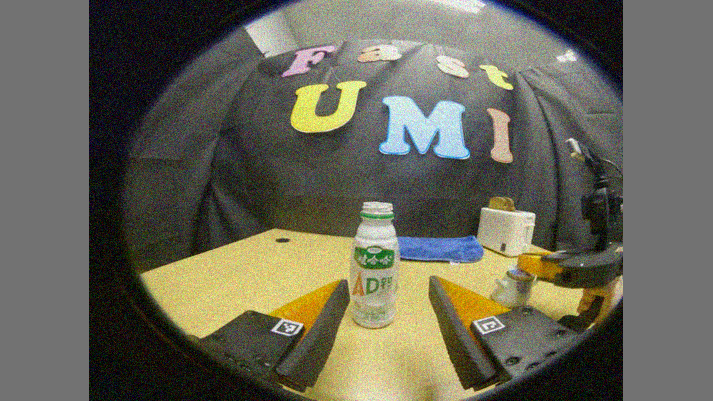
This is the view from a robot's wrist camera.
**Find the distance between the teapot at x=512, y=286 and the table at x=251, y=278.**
51.7 centimeters

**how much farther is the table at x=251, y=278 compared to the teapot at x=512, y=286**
15.6 centimeters

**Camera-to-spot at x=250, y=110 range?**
77.5 centimeters

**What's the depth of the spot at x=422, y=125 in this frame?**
64.4 centimeters

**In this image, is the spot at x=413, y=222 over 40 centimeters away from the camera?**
yep

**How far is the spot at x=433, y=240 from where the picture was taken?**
57.7 centimeters

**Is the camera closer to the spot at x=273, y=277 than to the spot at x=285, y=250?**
yep

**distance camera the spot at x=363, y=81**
68.4 centimeters

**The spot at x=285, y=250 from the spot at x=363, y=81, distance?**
88.3 centimeters

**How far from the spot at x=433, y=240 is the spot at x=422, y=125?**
52.3 centimeters

